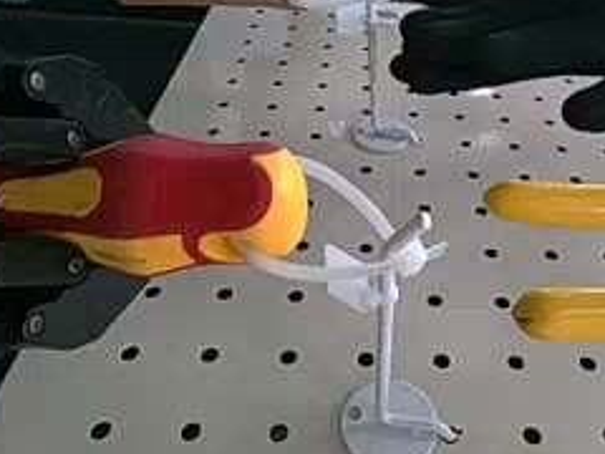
Question: Find the depth of the surface at <576, 137>. In cm, please.
Answer: 31.4 centimeters.

Question: Find the depth of the surface at <170, 341>. In cm, please.
Answer: 21.9 centimeters.

Question: Find the depth of the surface at <563, 213>. In cm, please.
Answer: 14.1 centimeters.

Question: Find the depth of the surface at <349, 228>. In cm, please.
Answer: 26.1 centimeters.

Question: Find the depth of the surface at <165, 399>. In cm, please.
Answer: 20.2 centimeters.

Question: Find the depth of the surface at <162, 122>. In cm, please.
Answer: 32.6 centimeters.

Question: From where this photo was taken, how far away is the surface at <356, 122>, in cm?
Answer: 32.6 centimeters.

Question: Checking: how far is the surface at <165, 399> from the surface at <356, 122>, in cm?
Answer: 19.2 centimeters.

